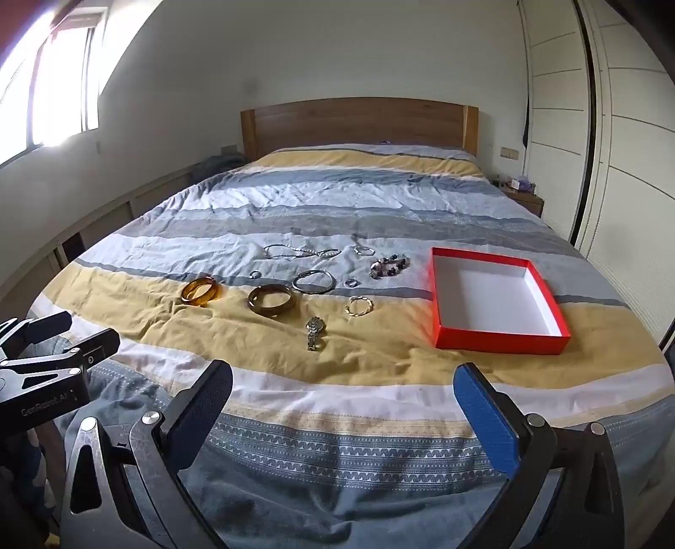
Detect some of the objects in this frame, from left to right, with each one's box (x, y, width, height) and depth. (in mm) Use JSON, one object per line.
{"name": "brown bangle", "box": [181, 276, 38, 30], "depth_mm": 426}
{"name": "brown bangle", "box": [248, 284, 48, 33], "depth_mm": 410}
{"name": "silver ring", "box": [353, 245, 22, 11], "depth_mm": 528}
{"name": "red box", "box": [430, 247, 140, 108], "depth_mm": 379}
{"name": "wooden nightstand", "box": [498, 185, 46, 32], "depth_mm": 1449}

